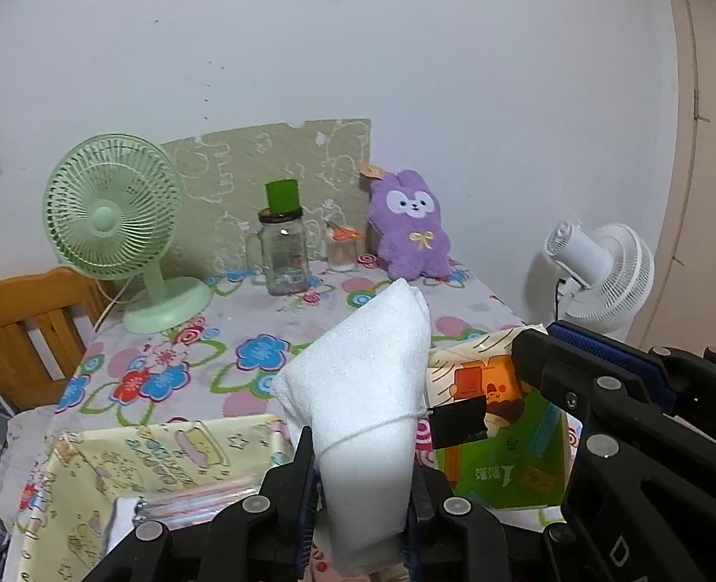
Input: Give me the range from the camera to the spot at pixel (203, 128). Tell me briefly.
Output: It's about 56.5 cm away.
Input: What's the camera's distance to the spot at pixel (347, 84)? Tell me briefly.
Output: The depth is 59.5 cm.
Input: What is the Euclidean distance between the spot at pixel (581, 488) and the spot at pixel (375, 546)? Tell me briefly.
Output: Around 4.9 cm, point to point.
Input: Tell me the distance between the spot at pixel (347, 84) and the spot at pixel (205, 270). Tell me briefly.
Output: They're about 46.5 cm apart.
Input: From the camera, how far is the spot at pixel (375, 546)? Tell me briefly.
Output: Looks like 6.7 cm.
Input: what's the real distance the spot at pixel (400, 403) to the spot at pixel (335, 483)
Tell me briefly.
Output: Straight line: 2.8 cm.
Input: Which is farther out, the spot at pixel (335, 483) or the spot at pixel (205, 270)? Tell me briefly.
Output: My answer is the spot at pixel (205, 270).
